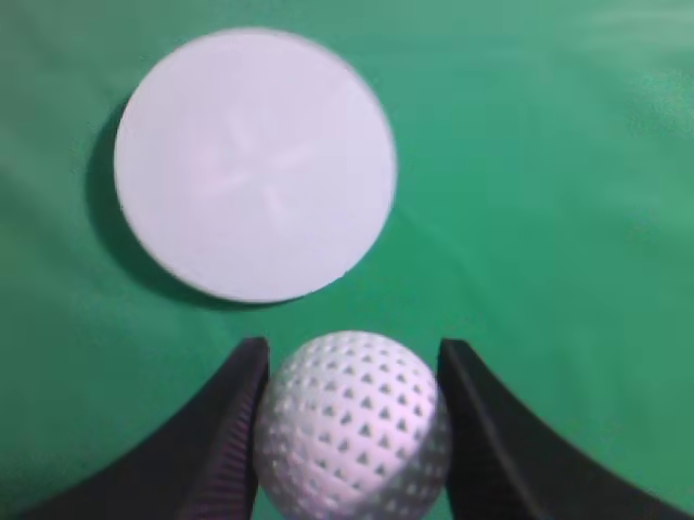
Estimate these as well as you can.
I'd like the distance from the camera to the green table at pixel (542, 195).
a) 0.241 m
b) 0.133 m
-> a) 0.241 m
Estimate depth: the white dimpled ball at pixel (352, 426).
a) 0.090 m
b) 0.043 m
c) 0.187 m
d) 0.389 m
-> a) 0.090 m
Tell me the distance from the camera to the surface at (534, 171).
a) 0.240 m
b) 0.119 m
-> a) 0.240 m
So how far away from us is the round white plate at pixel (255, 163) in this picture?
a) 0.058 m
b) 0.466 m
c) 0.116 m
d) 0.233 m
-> d) 0.233 m
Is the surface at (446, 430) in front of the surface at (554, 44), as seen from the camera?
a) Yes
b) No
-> a) Yes
